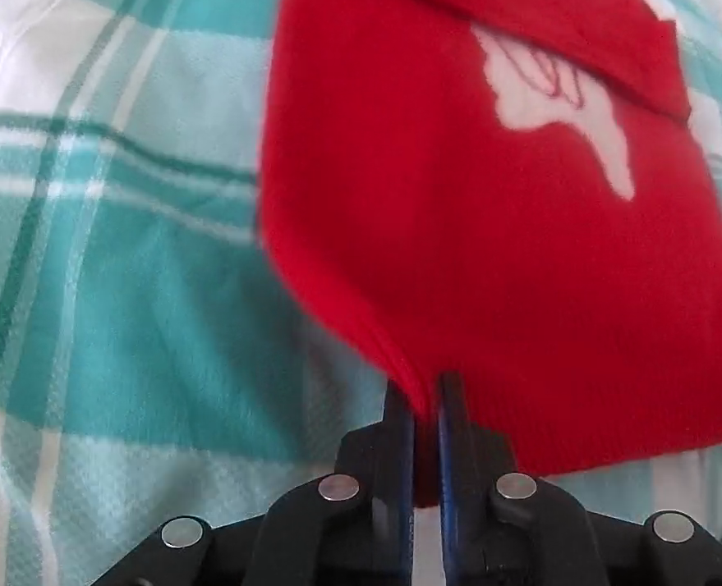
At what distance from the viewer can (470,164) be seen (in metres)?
0.214

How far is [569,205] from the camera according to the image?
0.233 meters

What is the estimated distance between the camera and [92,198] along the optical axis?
145 mm

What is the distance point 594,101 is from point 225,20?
0.237m

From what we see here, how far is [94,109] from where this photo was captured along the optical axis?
0.157 metres

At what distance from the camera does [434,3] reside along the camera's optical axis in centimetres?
25.8

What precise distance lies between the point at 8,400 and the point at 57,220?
57 millimetres

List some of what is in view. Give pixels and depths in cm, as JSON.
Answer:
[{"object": "red sweater", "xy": [493, 203], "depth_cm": 21.1}]

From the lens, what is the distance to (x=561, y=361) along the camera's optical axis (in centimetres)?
19.3

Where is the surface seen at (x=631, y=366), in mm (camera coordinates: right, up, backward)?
(123, -36, -208)

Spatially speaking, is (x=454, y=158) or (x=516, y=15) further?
(x=516, y=15)

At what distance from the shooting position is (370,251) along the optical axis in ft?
0.573

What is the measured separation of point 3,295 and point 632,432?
0.243 meters

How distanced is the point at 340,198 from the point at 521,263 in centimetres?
8.2

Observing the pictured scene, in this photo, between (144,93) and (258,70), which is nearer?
(144,93)

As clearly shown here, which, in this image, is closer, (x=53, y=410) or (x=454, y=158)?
(x=53, y=410)

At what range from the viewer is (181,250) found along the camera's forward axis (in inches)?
5.92

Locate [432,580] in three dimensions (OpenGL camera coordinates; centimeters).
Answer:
(2.1, -9.4, -14.6)
